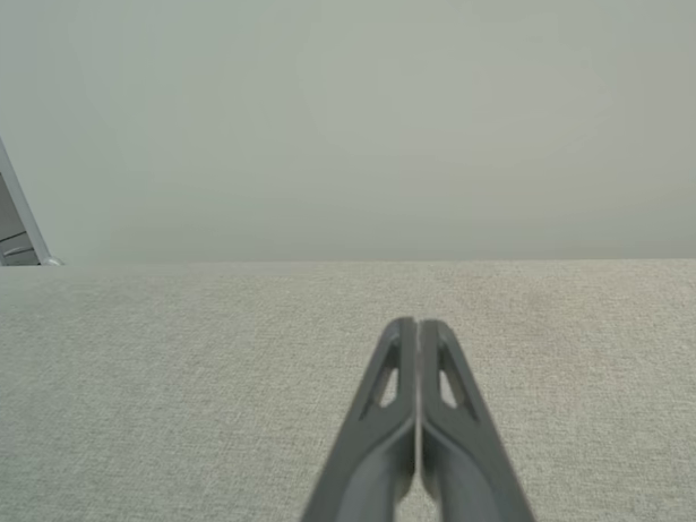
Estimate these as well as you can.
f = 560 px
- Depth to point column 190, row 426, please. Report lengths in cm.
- Close to 31.9 centimetres.
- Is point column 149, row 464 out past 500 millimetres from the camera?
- nope
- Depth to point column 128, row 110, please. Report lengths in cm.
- Close to 77.6 centimetres.
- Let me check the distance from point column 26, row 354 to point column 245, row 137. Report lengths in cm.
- It's about 40.6 centimetres.
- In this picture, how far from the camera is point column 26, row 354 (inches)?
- 16.4 inches from the camera.
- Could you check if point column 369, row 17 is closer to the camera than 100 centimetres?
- yep
